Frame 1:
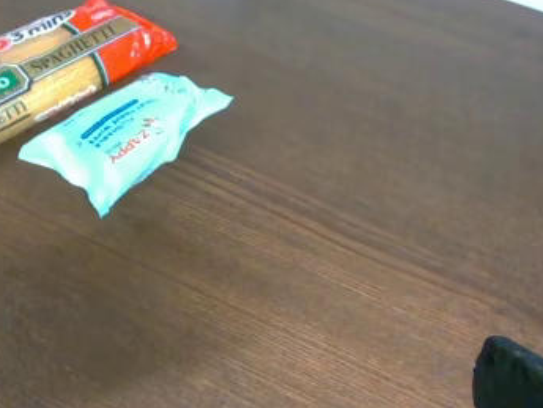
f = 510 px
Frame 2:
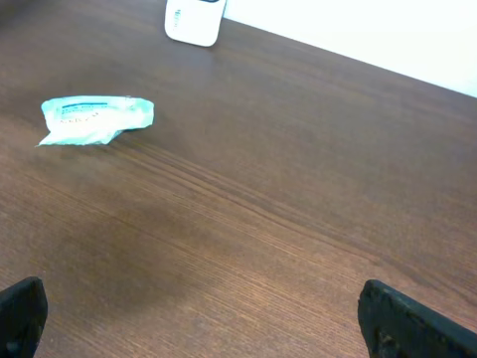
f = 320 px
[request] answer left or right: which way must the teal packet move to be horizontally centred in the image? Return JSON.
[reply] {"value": "right"}
